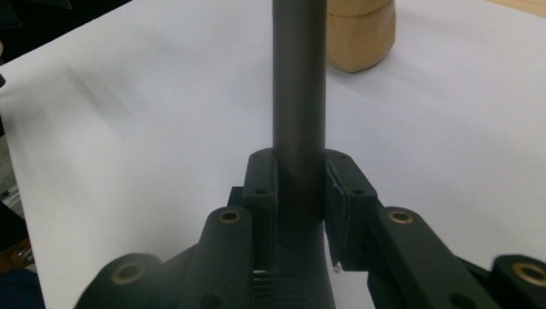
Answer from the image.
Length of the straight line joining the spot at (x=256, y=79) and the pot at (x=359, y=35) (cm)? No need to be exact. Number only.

11

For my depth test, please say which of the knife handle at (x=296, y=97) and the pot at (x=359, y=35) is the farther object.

pot

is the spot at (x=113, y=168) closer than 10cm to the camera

No

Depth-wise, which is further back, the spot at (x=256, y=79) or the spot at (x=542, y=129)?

spot at (x=256, y=79)

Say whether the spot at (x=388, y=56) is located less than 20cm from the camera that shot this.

No

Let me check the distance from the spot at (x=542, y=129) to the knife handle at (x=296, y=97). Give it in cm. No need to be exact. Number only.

24

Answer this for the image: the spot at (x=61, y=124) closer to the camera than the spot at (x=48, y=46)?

Yes

